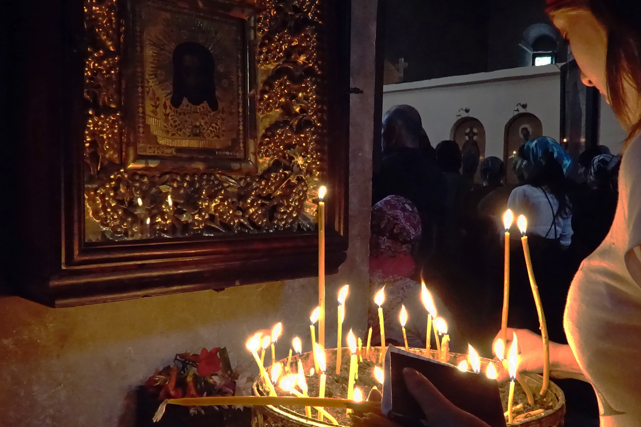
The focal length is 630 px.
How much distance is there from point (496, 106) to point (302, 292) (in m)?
10.8

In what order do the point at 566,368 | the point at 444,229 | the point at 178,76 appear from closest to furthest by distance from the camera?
the point at 566,368, the point at 178,76, the point at 444,229

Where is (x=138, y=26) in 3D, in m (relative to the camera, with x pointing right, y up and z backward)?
(-0.42, 0.43, -1.48)

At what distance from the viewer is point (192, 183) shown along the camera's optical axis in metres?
1.61

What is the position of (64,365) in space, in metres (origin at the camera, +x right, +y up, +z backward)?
(-0.63, -0.37, -1.56)

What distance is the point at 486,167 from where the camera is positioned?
557cm

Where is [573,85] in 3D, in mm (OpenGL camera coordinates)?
(4368, 2219, -10769)

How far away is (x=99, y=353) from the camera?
1628 millimetres

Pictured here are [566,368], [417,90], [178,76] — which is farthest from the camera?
[417,90]

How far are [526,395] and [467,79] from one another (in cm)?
1180

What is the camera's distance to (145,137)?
4.93ft

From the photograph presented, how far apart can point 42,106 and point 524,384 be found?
44.3 inches

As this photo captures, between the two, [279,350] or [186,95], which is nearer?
[186,95]

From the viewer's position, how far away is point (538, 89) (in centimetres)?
1134

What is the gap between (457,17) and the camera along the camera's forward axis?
17057mm

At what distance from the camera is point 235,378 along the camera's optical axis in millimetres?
1842

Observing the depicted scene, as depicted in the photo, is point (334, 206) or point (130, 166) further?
point (334, 206)

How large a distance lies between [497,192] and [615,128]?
21.5ft

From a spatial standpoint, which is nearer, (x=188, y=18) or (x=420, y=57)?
(x=188, y=18)

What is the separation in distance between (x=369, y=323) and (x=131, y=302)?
1112mm

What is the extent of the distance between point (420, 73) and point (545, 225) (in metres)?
12.8

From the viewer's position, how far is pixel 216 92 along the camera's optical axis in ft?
5.40

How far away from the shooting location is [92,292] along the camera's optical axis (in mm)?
1432
